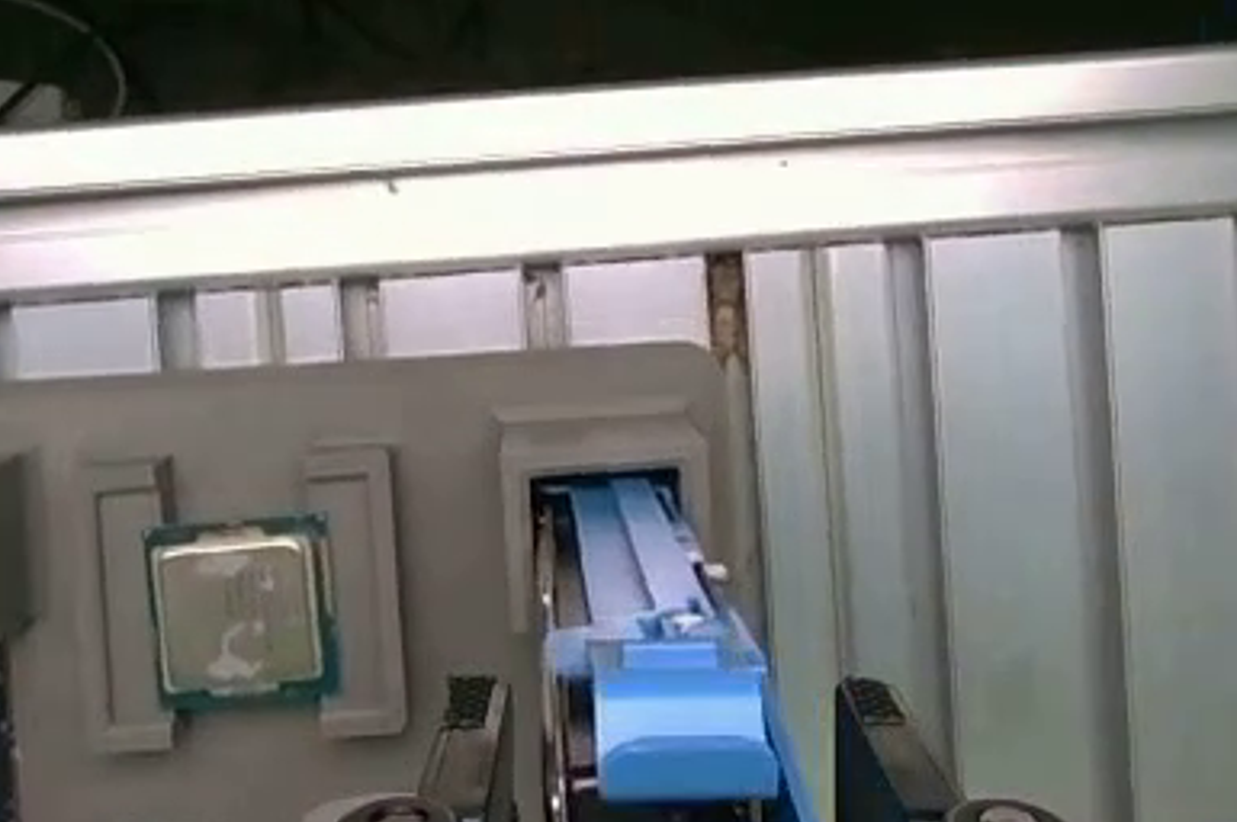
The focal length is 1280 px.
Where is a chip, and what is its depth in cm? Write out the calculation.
Location: (239, 589)
Edges: (235, 524), (247, 700)
Apparent size = sqrt((247 - 235)^2 + (700 - 524)^2) = 176 px
True size: about 3.6 cm
Depth = focal length * true size / apparent size = 1280 * 3.6 / 176 = 26.2 cm
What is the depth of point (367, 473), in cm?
25.7
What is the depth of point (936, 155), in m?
0.282
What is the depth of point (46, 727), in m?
0.266
